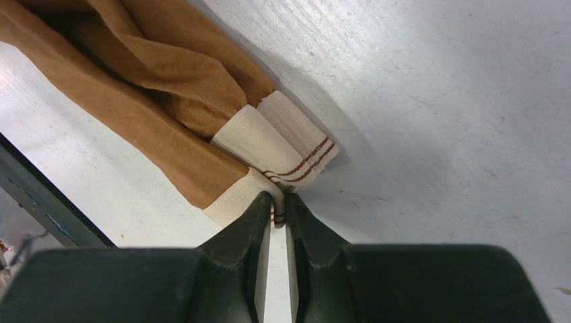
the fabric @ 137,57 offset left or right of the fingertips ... 2.5 in to the left.
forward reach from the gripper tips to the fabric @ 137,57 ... 1.5 in.
